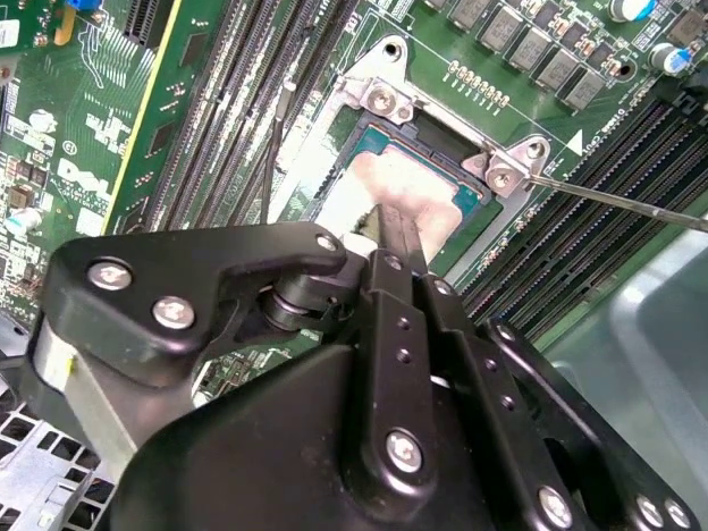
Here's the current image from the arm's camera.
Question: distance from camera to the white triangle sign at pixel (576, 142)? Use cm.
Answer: 14.5 centimeters or so.

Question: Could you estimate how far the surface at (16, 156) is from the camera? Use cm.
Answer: The camera is 16.6 centimeters from the surface at (16, 156).

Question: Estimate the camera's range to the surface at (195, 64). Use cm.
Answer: Maybe 13.3 centimeters.

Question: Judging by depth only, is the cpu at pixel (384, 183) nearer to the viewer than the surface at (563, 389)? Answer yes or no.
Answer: No.

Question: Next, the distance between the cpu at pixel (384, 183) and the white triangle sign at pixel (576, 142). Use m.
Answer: Around 0.064 meters, point to point.

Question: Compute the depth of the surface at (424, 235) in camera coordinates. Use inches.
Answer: 6.3 inches from the camera.

